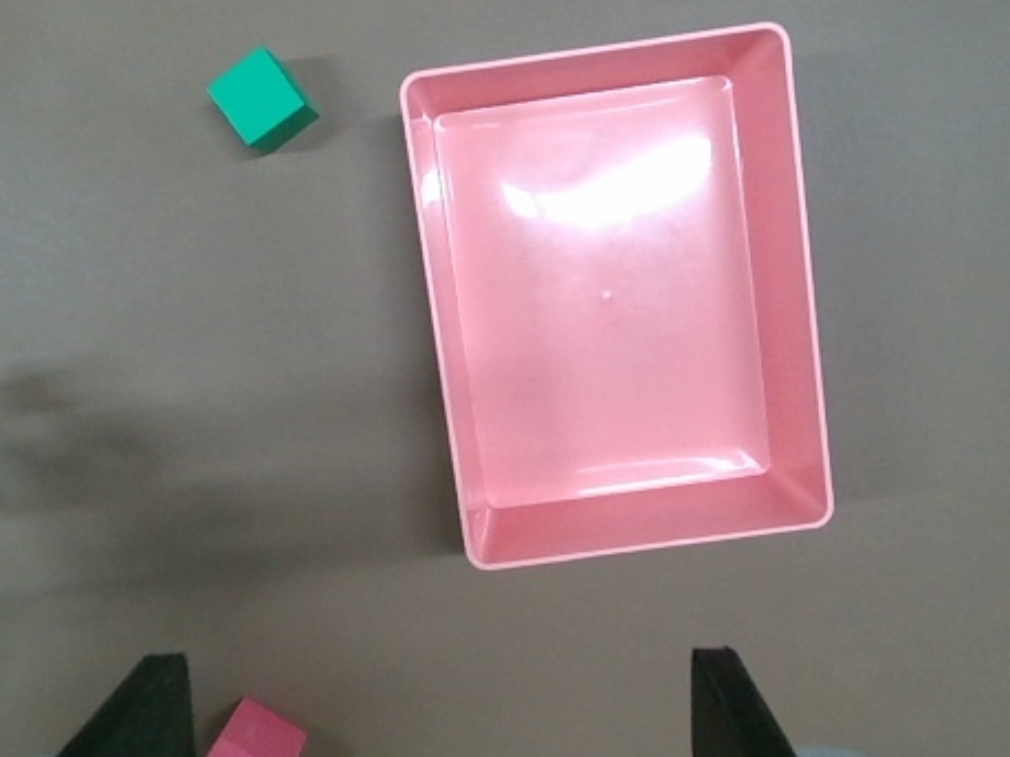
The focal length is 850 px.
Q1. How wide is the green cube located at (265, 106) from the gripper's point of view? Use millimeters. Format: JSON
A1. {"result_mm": 51}

